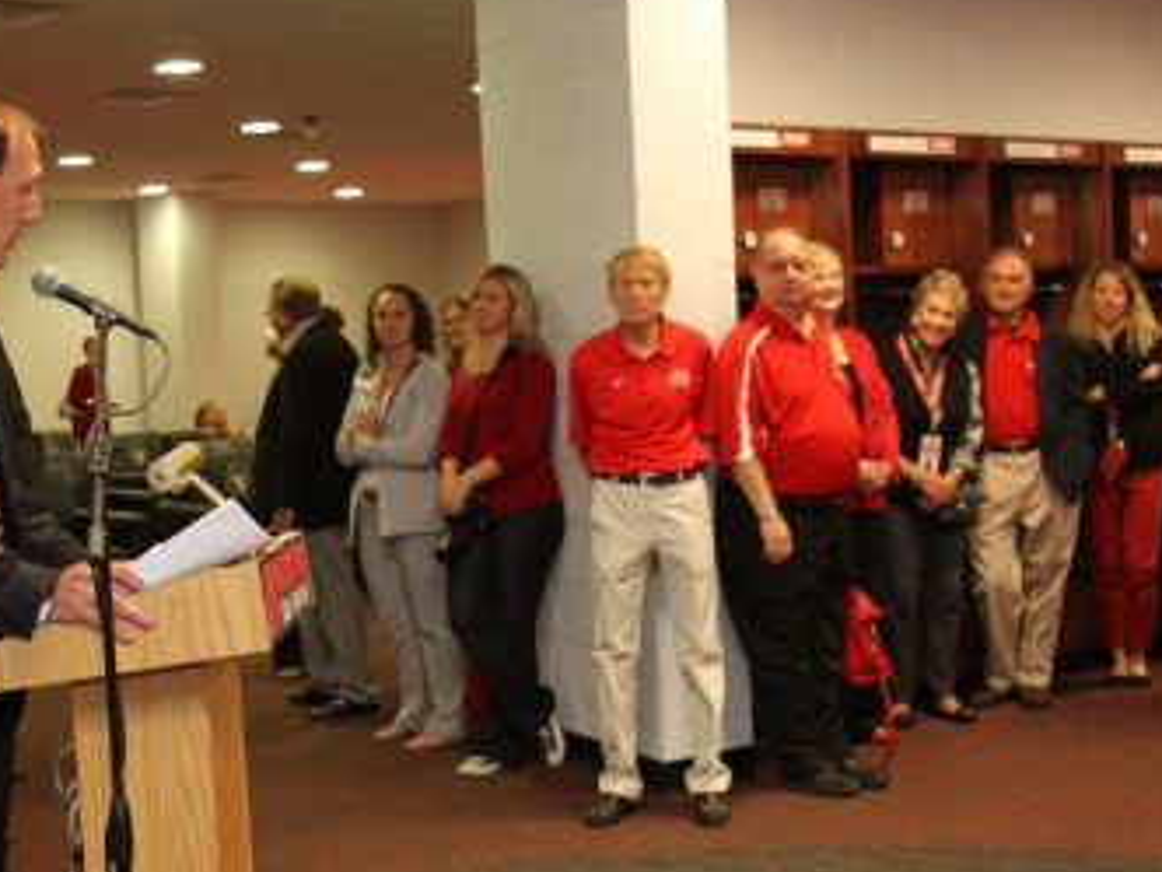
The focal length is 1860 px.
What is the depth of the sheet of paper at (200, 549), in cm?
235.2
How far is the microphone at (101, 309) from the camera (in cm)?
242.4
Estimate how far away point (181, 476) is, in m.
2.465
